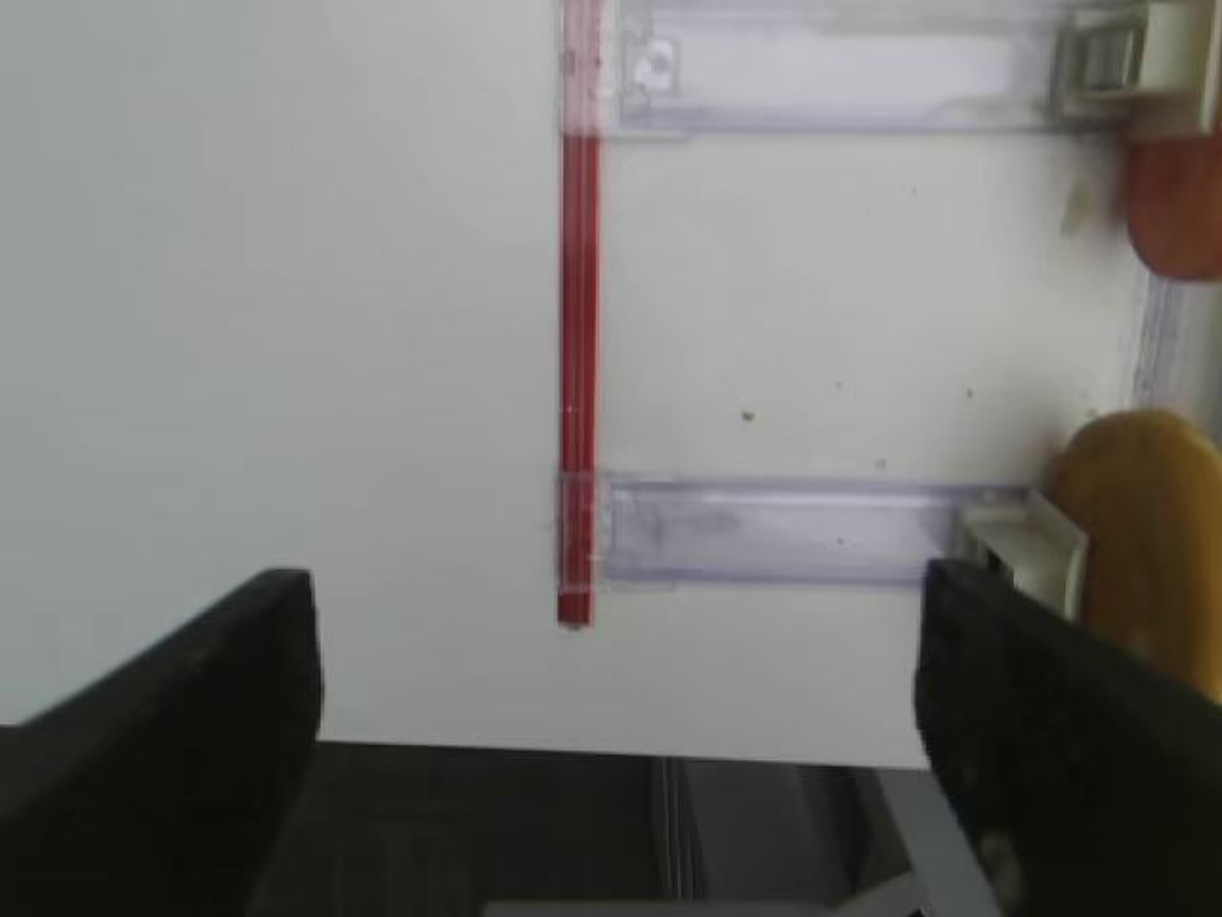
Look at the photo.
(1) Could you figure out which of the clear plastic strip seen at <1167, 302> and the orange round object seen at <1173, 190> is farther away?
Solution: The clear plastic strip.
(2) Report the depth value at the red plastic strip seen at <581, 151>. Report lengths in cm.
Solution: 26.6 cm.
